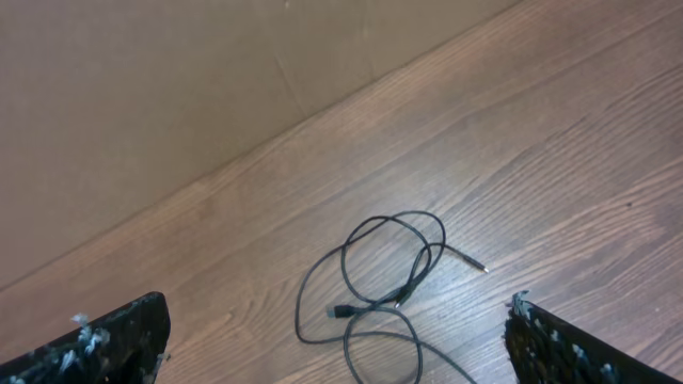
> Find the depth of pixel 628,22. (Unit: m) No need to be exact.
0.58 m
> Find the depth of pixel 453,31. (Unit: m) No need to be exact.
0.63 m
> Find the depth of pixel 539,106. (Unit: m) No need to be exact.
0.56 m
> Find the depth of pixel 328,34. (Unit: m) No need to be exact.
0.52 m
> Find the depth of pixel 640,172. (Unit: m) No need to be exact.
0.49 m
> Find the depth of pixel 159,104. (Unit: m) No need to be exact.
0.49 m
